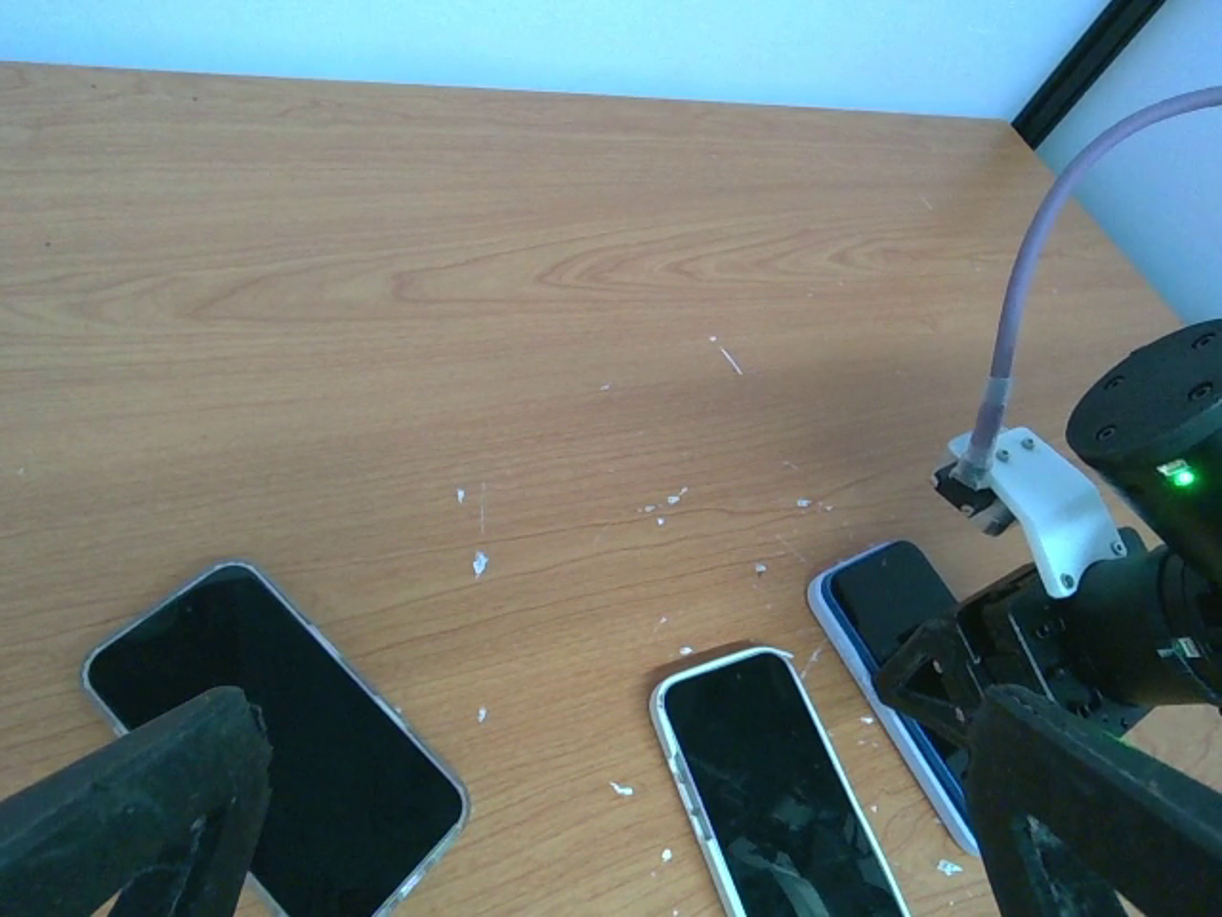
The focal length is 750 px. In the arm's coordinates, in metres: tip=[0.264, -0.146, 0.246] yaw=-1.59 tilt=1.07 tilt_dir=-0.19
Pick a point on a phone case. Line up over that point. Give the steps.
Phone case: pixel (409, 887)
Spot straight below the gripper: (437, 896)
Offset right in the picture: about -0.011 m
Offset up in the picture: about 0.002 m
Picture right, in the arm's axes = (cos(yaw), sin(yaw)) = (cos(-1.59), sin(-1.59)) = (-0.019, -1.000)
Picture up, in the arm's axes = (-sin(yaw), cos(yaw)) = (1.000, -0.019)
Move = offset right * picture right + offset up * picture up = -0.011 * (-0.019, -1.000) + 0.002 * (1.000, -0.019) = (0.002, 0.011) m
Goal = tip + move = (0.264, -0.146) + (0.002, 0.011) = (0.266, -0.135) m
Length of the move = sqrt(0.002^2 + 0.011^2) = 0.011 m
Already lined up (within 0.02 m)? 0.011 < 0.02, so yes
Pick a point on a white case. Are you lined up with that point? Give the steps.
White case: pixel (707, 839)
Spot straight below the gripper: (437, 896)
Offset right in the picture: about 0.108 m
Offset up in the picture: about 0.022 m
Picture right, in the arm's axes = (cos(yaw), sin(yaw)) = (cos(-1.59), sin(-1.59)) = (-0.019, -1.000)
Picture up, in the arm's axes = (-sin(yaw), cos(yaw)) = (1.000, -0.019)
Move = offset right * picture right + offset up * picture up = 0.108 * (-0.019, -1.000) + 0.022 * (1.000, -0.019) = (0.020, -0.108) m
Goal = tip + move = (0.264, -0.146) + (0.020, -0.108) = (0.284, -0.254) m
Length of the move = sqrt(0.020^2 + (-0.108)^2) = 0.110 m
Lined up (within 0.02 m)? 0.110 >= 0.02, so no
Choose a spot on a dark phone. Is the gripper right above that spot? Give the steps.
Dark phone: pixel (863, 587)
Spot straight below the gripper: (437, 896)
Offset right in the picture: about 0.204 m
Offset up in the picture: about 0.148 m
Picture right, in the arm's axes = (cos(yaw), sin(yaw)) = (cos(-1.59), sin(-1.59)) = (-0.019, -1.000)
Picture up, in the arm's axes = (-sin(yaw), cos(yaw)) = (1.000, -0.019)
Move = offset right * picture right + offset up * picture up = 0.204 * (-0.019, -1.000) + 0.148 * (1.000, -0.019) = (0.144, -0.207) m
Goal = tip + move = (0.264, -0.146) + (0.144, -0.207) = (0.408, -0.353) m
Length of the move = sqrt(0.144^2 + (-0.207)^2) = 0.252 m
Lined up (within 0.02 m)? 0.252 >= 0.02, so no
